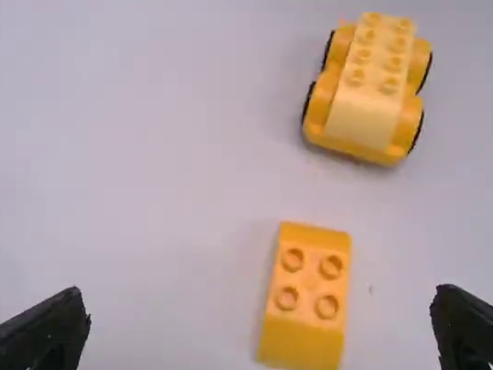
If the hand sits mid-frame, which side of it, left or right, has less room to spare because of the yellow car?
right
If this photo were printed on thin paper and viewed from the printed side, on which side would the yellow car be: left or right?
right
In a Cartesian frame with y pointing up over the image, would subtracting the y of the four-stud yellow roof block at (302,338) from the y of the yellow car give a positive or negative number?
positive
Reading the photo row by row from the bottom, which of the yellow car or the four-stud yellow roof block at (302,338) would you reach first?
the four-stud yellow roof block
